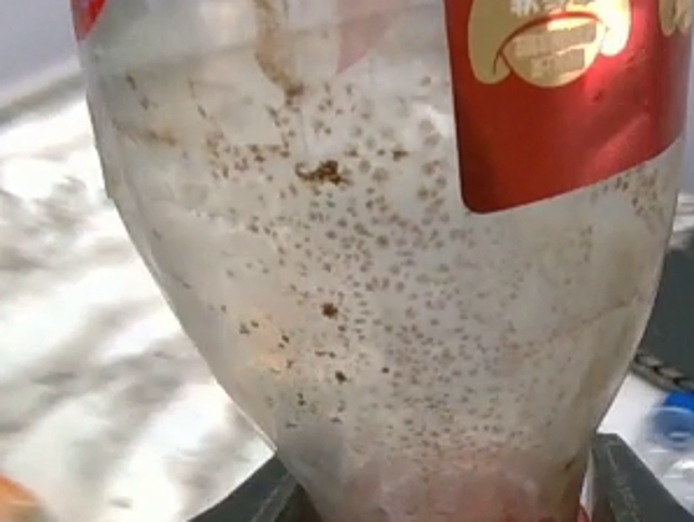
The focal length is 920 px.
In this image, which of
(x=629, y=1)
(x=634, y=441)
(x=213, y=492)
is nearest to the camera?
(x=629, y=1)

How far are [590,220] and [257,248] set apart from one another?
29 millimetres

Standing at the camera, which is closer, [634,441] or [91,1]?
[91,1]

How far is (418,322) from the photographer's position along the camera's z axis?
8.1cm

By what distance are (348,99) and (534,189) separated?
0.017m

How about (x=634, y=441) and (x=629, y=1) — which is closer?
(x=629, y=1)

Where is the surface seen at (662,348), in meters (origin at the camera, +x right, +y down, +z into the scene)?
(0.193, 0.053, 0.538)

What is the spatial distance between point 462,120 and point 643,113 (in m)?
0.018

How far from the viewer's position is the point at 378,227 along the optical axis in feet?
0.250

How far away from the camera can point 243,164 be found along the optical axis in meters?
0.077

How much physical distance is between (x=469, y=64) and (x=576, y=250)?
2.0 cm

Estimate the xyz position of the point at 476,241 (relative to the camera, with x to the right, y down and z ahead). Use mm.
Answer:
(11, -2, 77)

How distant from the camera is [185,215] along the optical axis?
0.272 feet

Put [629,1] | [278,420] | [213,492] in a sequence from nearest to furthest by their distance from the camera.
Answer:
[629,1] → [278,420] → [213,492]

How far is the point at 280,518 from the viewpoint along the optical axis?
0.108 meters

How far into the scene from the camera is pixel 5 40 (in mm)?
710

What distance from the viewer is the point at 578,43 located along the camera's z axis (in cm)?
7.1

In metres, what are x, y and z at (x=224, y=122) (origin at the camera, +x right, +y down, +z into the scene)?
(-0.009, -0.011, 0.076)

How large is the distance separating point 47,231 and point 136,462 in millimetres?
189

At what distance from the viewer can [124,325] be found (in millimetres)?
563

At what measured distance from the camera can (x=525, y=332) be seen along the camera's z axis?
0.271 ft
